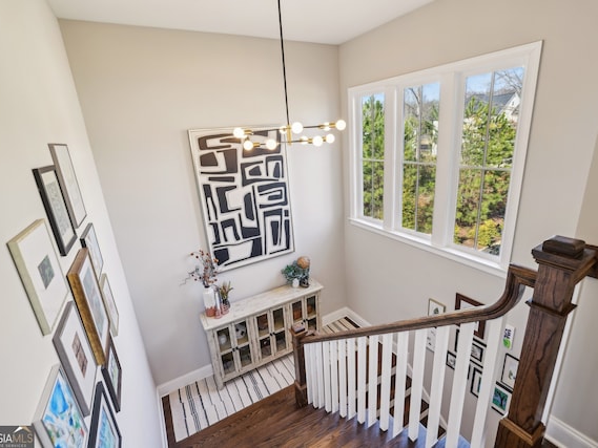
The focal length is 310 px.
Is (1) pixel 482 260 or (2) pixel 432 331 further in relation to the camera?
(2) pixel 432 331

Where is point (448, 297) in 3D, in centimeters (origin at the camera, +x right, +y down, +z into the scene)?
(139, 68, 282)

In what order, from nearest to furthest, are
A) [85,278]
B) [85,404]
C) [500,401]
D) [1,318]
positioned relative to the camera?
[1,318] → [85,404] → [85,278] → [500,401]

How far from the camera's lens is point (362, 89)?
3.26m

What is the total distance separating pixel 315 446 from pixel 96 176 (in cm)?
255

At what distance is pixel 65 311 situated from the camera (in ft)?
3.37

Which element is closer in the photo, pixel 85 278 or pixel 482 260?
pixel 85 278

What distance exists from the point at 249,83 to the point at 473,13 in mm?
1935

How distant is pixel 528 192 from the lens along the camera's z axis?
6.84ft

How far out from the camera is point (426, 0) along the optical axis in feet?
7.76

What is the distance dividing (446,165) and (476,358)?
1.62 m

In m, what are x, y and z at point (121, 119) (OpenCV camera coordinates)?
(-1.49, -0.88, 2.59)

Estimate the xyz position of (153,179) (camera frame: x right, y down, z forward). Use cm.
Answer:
(-132, -40, 281)

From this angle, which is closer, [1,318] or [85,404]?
[1,318]

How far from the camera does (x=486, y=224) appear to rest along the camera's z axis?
2503 mm

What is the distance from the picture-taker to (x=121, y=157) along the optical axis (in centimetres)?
265

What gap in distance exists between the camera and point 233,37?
9.42 ft

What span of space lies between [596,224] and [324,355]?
69.9 inches

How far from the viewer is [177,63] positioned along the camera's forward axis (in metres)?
2.70

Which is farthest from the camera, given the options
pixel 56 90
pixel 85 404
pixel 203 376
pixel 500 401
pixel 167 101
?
pixel 203 376

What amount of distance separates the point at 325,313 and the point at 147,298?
2.27 metres

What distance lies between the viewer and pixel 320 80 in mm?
3423

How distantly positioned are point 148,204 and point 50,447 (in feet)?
7.79
